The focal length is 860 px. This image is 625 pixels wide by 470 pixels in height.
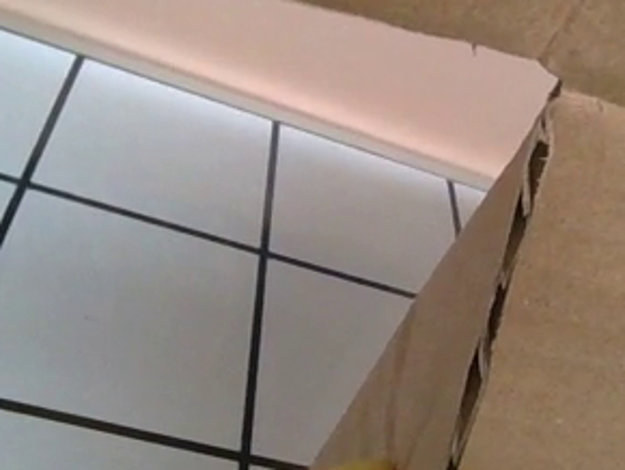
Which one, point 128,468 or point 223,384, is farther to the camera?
point 223,384

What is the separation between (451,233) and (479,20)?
0.36 m

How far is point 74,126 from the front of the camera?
37.8 cm

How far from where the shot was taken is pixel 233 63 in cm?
45.4

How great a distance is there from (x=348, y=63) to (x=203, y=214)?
0.14m

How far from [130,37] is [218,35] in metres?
0.04

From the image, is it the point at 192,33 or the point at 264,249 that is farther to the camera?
the point at 192,33

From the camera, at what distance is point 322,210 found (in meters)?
0.40

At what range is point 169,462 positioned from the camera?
280 mm

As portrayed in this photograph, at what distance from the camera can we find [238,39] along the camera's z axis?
0.45 meters

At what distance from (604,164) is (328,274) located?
0.958 ft

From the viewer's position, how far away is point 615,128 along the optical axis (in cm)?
7.8

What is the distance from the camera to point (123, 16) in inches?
17.36

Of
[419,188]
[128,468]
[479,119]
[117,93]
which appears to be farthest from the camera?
[479,119]

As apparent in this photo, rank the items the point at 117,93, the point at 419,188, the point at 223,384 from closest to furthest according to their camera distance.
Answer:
the point at 223,384 → the point at 117,93 → the point at 419,188

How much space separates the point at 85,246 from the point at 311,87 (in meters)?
0.18

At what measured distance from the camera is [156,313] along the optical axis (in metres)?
0.32

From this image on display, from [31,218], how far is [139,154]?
0.213ft

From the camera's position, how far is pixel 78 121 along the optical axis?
1.253ft

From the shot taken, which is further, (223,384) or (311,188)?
(311,188)

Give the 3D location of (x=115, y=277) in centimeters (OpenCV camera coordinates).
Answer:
(-7.3, 1.6, 32.7)

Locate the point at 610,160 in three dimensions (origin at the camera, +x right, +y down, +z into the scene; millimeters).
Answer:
(29, -7, 80)

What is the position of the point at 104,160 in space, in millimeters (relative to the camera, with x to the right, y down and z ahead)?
(-88, -32, 371)
